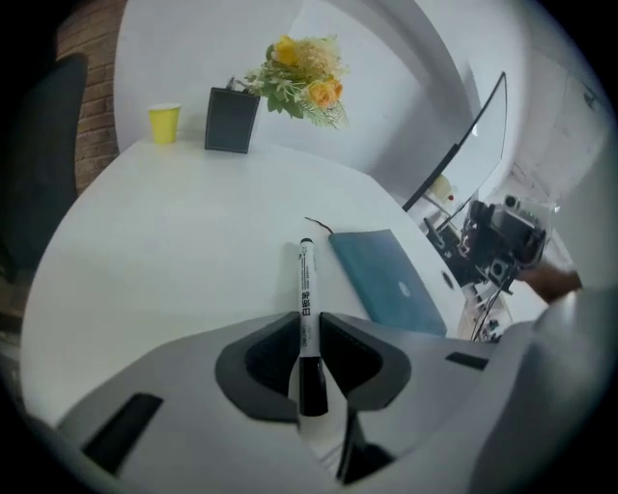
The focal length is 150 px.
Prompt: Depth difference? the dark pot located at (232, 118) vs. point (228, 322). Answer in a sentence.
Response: The gap is 105 mm.

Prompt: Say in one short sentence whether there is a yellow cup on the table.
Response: Yes, a yellow cup stands near the back of the table.

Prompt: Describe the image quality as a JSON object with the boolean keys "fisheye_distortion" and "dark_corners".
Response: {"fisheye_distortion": true, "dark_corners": true}

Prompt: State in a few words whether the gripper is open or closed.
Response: Closed around a marker

